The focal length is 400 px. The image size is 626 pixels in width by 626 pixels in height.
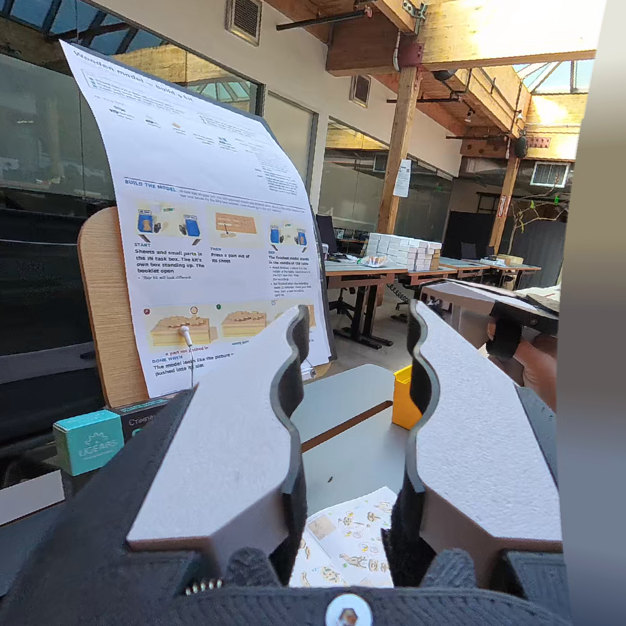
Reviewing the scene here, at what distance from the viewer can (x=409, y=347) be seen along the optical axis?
0.399 feet

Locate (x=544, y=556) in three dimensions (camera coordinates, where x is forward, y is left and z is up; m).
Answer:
(0.054, -0.036, -0.038)

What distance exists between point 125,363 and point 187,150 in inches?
10.45

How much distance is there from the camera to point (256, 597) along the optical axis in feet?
0.167

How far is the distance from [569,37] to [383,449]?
4.737 meters

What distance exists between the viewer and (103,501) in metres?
0.072

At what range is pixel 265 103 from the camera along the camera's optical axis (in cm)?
495.9

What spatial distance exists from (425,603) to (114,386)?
43.2 cm

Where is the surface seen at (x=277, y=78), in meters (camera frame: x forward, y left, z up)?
(5.012, 0.352, 2.709)

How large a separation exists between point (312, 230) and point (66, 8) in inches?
163.25

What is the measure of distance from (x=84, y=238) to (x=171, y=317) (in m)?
0.110

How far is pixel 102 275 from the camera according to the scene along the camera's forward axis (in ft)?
1.418

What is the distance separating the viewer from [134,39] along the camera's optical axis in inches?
156.72

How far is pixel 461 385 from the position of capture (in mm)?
89

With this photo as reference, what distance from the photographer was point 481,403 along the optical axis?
3.27 inches

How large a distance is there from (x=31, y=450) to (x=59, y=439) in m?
1.170

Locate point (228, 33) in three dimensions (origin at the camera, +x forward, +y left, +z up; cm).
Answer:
(446.5, 79.7, 280.7)

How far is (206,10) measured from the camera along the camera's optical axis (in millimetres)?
4250
